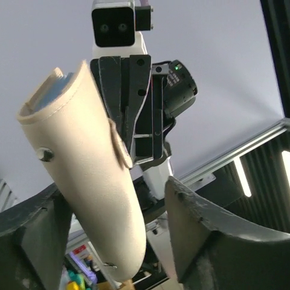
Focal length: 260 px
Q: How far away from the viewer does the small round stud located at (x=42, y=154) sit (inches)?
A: Approx. 3.5 in.
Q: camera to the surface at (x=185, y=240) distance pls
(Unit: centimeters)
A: Approx. 10.0 cm.
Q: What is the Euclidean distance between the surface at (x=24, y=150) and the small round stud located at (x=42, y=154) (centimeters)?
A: Approx. 71.3 cm.
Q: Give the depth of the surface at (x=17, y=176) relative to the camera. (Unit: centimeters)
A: Approx. 74.2 cm.
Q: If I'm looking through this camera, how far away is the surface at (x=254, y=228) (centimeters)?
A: Approx. 7.7 cm.
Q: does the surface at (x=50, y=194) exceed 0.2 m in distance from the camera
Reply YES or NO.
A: NO.
